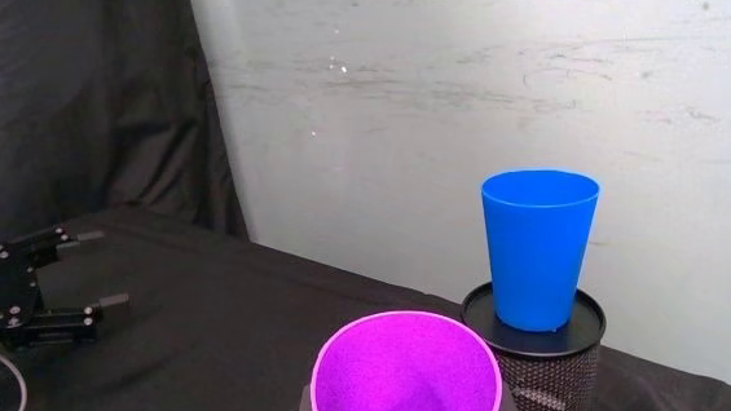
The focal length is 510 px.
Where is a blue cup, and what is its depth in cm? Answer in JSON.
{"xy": [538, 208], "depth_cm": 25.7}
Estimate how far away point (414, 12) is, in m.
0.731
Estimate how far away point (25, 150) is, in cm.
73.8
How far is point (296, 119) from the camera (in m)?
0.946
